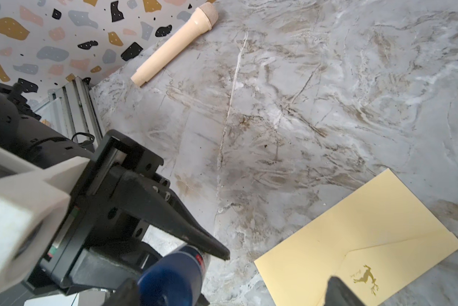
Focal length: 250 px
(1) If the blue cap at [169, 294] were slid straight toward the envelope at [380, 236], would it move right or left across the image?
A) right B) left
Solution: A) right
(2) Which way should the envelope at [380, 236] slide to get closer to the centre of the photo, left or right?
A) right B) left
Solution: B) left
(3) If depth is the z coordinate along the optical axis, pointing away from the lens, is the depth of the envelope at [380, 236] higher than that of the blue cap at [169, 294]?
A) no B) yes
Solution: B) yes
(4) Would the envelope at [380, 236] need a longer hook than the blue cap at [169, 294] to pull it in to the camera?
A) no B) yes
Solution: B) yes
